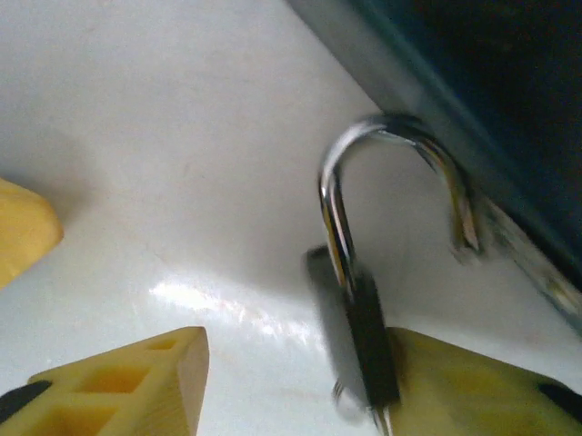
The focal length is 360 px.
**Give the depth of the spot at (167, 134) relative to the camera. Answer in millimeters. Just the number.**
118

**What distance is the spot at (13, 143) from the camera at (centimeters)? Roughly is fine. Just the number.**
13

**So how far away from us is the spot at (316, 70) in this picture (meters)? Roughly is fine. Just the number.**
0.10

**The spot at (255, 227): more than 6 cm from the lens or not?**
Yep

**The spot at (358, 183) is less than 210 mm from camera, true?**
Yep

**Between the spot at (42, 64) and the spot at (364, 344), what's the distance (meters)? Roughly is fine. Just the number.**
0.14

